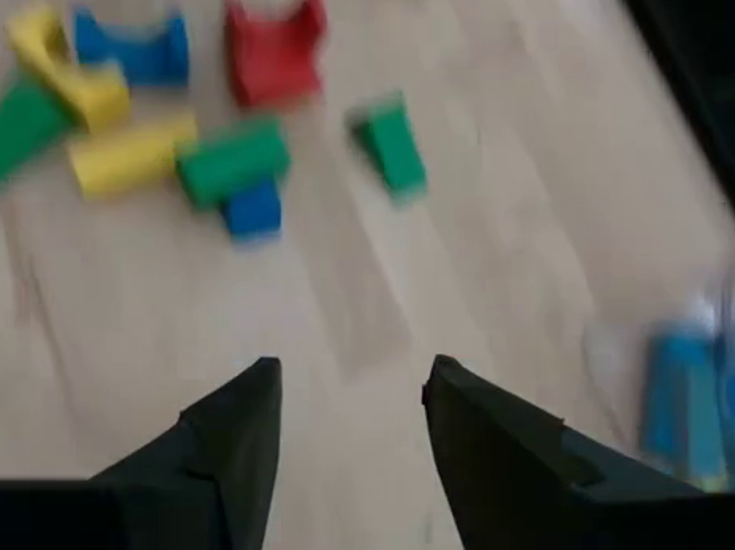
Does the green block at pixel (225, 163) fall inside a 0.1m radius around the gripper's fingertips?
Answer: no
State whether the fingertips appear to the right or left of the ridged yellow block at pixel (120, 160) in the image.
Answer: right
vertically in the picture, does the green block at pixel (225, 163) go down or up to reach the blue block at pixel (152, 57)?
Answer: up
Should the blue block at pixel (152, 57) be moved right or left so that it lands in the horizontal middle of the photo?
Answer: right
